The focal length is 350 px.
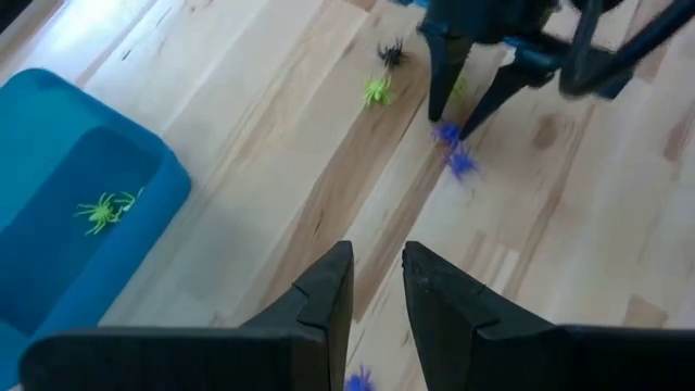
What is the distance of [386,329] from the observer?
27.4 centimetres

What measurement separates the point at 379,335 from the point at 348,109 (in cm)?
19.2

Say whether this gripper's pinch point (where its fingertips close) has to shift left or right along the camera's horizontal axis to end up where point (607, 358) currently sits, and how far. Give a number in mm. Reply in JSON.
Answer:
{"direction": "right", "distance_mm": 16}

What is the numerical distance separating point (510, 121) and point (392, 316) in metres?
0.201

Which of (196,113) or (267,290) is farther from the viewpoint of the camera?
(196,113)

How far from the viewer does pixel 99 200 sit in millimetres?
287

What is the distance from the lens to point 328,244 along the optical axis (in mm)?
287

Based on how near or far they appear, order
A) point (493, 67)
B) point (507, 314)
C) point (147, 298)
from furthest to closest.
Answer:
point (493, 67) > point (147, 298) > point (507, 314)

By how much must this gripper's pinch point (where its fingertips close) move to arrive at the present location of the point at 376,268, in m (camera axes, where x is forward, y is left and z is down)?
(0.174, -0.011, 0.038)

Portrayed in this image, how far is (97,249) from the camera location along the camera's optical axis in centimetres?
27.9

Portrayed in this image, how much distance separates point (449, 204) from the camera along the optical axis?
0.975 feet

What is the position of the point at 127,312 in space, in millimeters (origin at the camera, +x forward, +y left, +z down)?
(271, 173, 89)

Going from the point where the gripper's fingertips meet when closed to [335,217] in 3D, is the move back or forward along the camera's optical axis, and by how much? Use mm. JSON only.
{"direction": "forward", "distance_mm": 182}

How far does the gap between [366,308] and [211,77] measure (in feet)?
0.798

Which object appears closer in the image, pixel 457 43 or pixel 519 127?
pixel 457 43

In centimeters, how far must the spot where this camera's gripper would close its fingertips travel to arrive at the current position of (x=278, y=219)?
19.3

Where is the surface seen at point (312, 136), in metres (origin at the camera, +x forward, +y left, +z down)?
(0.307, 0.033, -0.054)

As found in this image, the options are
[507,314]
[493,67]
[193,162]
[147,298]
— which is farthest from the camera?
[493,67]

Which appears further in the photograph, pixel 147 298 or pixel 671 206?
pixel 671 206

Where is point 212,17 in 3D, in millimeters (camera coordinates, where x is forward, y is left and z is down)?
(329, 130, -170)

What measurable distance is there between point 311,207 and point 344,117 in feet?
0.282

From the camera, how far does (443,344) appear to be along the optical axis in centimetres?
7.3

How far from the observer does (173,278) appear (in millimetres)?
278

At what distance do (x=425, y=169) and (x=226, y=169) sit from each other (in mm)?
170

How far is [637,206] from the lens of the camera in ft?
0.989

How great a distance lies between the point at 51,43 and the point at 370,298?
365mm

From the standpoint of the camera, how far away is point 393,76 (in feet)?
1.056
